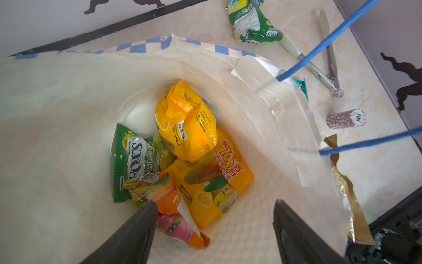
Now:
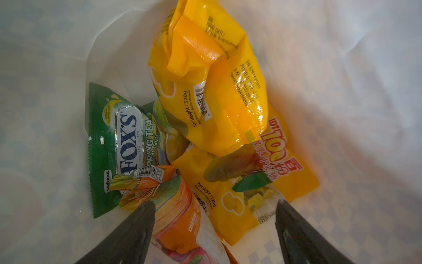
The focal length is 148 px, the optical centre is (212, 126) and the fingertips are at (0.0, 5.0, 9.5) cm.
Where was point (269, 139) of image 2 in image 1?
[224, 153]
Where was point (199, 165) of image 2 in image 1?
[181, 172]
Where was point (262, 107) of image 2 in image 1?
[213, 132]
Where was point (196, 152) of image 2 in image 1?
[179, 163]
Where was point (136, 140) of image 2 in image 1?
[140, 159]
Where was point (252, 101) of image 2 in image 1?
[207, 129]
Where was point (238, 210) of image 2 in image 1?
[208, 204]
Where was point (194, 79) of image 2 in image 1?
[178, 119]
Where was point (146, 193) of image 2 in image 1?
[147, 185]
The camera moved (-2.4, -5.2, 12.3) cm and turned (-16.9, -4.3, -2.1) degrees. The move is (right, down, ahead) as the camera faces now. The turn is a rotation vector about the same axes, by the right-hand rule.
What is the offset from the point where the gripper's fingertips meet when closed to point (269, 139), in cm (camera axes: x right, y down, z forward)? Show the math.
Match in image 1: (224, 153)
Lens distortion: small
With the camera's turn undone = (224, 153) rotated by (16.9, 4.3, 2.1) degrees = (235, 110)
Parallax in x = 235 − 269 = -34 px
Pixels from centre = 235 − 212 = 23 px
Depth = (focal length × move right − pixels from centre × move ahead) ÷ parallax = (148 × (-2.4) − 23 × 12.3) ÷ (-34) = (-355.2 − 282.9) ÷ (-34) = -638.1 ÷ (-34) = 18.8 cm
Right of the camera ≈ 7.3 cm
Down from the camera ≈ 1.5 cm
Offset = (right, down, depth) − fingertips = (7.3, 1.5, 18.8) − (0.0, 5.0, 9.5) = (7.3, -3.5, 9.3) cm
If I closed now, would that point be between the fingertips? no
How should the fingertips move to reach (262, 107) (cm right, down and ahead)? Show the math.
Match in image 1: (213, 132)
Lens distortion: small
With the camera's turn undone = (213, 132) rotated by (16.9, 4.3, 2.1) degrees = (225, 88)
Parallax in x = 225 − 262 = -37 px
Pixels from centre = 225 − 212 = 13 px
Depth = (focal length × move right − pixels from centre × move ahead) ÷ parallax = (148 × (-2.4) − 13 × 12.3) ÷ (-37) = (-355.2 − 159.9) ÷ (-37) = -515.1 ÷ (-37) = 13.9 cm
Right of the camera = (x − centre x) × depth ÷ focal length = (262 − 212) × 13.9 ÷ 148 = 4.7 cm
Down from the camera = (y − centre y) × depth ÷ focal length = (107 − 126) × 13.9 ÷ 148 = -1.8 cm
Offset = (right, down, depth) − fingertips = (4.7, -1.8, 13.9) − (0.0, 5.0, 9.5) = (4.7, -6.8, 4.4) cm
If I closed now, would that point be between the fingertips? no
